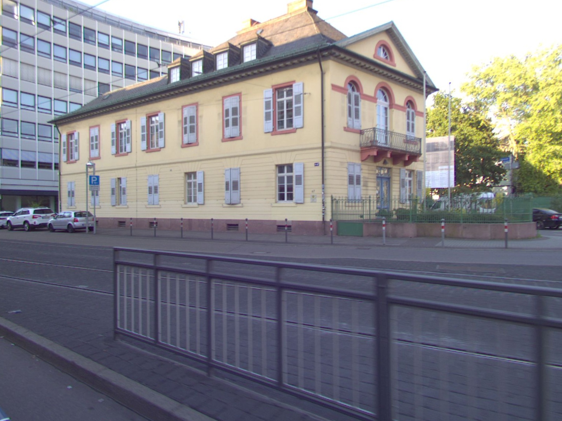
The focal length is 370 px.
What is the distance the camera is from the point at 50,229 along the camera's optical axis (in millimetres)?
24946

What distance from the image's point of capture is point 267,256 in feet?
35.3

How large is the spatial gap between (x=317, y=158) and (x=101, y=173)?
18545 millimetres

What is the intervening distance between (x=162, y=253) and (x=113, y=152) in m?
18.7

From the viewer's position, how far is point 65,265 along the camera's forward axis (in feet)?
30.1

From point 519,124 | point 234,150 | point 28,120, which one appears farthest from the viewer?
point 519,124

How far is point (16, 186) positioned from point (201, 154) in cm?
2990

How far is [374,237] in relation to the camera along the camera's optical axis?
1706 centimetres

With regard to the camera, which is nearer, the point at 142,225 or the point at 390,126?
the point at 390,126

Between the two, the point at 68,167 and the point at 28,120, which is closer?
the point at 68,167

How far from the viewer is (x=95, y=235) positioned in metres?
21.8

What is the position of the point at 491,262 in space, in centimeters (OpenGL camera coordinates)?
(541, -130, -976)

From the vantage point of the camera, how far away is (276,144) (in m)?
19.7

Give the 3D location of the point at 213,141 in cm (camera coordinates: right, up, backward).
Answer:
(-413, 405, -2210)

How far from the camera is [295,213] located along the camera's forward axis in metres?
19.2

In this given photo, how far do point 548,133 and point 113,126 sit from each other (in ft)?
157

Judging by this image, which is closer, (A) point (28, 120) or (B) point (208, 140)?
(B) point (208, 140)

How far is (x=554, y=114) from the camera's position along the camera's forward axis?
1729 inches

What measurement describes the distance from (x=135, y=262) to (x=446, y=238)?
410 inches

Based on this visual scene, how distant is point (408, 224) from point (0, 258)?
594 inches

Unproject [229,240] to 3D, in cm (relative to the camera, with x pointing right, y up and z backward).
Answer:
(-245, -138, -1743)

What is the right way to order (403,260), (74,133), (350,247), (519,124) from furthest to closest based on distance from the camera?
(519,124)
(74,133)
(350,247)
(403,260)

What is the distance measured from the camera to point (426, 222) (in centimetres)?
1673
